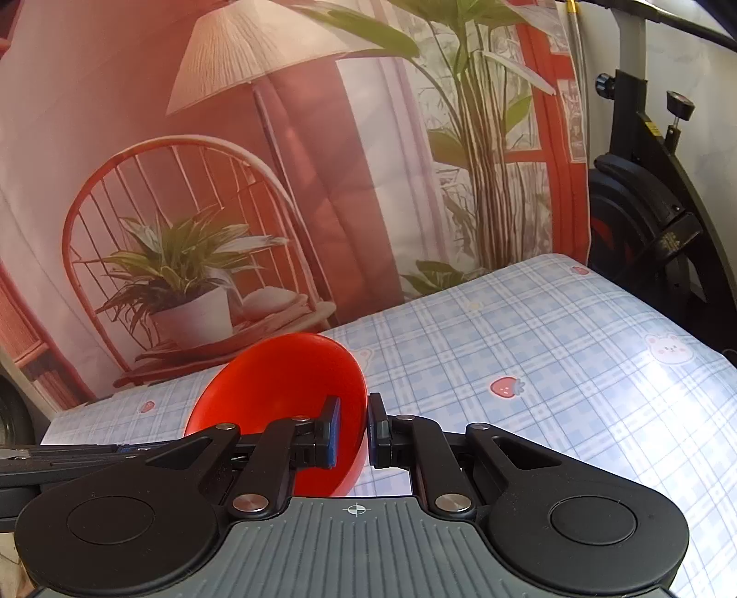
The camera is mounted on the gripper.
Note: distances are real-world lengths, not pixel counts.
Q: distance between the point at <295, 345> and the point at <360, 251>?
0.361 m.
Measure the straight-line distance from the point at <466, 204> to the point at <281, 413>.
0.434 m.
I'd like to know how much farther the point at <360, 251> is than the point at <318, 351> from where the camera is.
0.346 m.
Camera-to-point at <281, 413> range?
0.188 m.
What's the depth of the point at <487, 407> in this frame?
0.274 m.
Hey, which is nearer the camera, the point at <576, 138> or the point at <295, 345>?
The point at <295, 345>.
